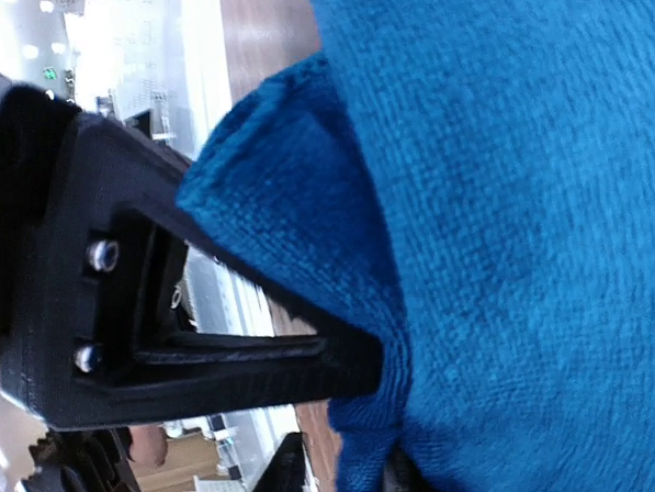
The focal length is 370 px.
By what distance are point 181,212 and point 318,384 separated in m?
0.04

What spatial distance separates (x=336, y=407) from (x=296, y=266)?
43 mm

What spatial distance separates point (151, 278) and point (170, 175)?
1.61 inches

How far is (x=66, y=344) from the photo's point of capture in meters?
0.06

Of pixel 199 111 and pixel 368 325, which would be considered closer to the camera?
pixel 368 325

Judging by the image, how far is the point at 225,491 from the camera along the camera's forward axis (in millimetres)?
647

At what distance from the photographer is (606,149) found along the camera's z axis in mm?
36

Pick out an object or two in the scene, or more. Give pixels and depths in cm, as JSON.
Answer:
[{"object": "blue cloth", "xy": [508, 208], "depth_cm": 4.8}]

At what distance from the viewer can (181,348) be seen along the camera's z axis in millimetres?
81

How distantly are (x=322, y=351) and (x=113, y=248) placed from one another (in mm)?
47

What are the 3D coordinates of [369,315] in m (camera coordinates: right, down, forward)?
(0.008, 0.013, 0.070)

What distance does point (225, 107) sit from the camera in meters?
0.21

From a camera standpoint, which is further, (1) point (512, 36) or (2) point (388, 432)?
(2) point (388, 432)

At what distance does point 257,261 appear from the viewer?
0.210 ft

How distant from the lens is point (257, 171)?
59 mm

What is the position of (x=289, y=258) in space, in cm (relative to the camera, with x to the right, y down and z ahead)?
(-0.7, 0.2, 6.3)

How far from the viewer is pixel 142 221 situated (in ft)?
0.23
